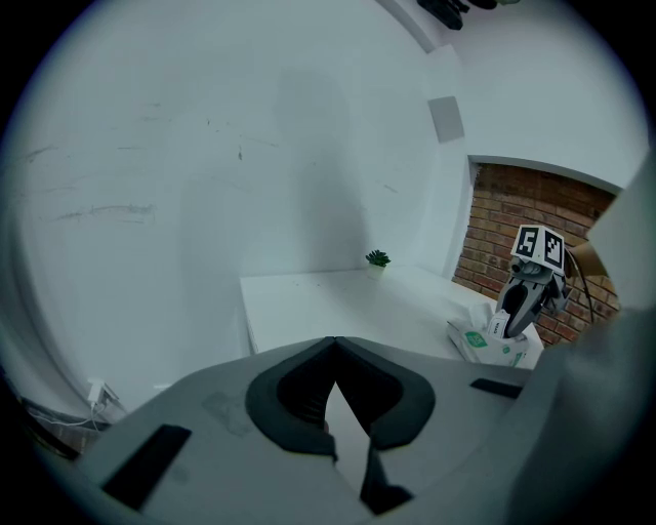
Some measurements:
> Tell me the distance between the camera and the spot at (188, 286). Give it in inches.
That's 9.8 inches.
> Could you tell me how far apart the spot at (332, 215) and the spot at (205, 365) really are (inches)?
My estimate is 20.8 inches.
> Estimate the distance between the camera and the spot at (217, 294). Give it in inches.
Close to 11.4 inches.
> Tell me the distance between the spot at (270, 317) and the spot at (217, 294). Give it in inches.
My estimate is 6.8 inches.
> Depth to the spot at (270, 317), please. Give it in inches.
I'd say 8.4 inches.
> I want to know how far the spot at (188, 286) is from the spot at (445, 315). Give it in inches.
roughly 22.3 inches
